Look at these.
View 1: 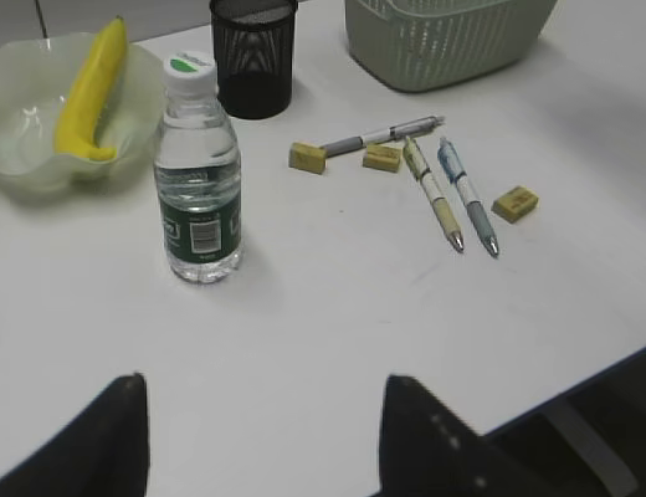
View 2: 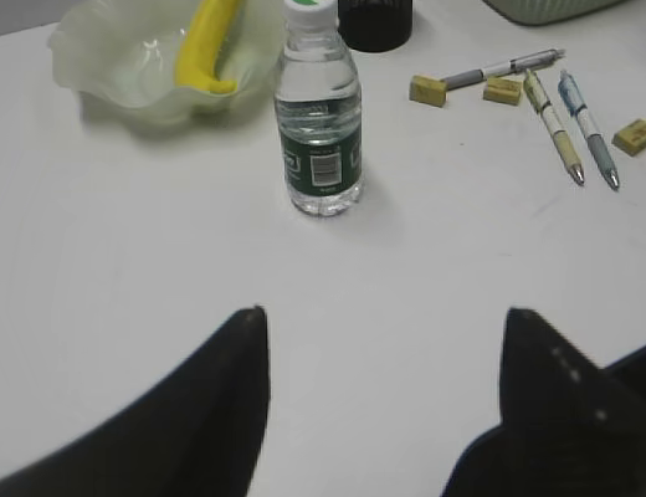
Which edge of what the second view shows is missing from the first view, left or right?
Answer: Left
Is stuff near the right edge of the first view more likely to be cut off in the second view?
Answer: Yes
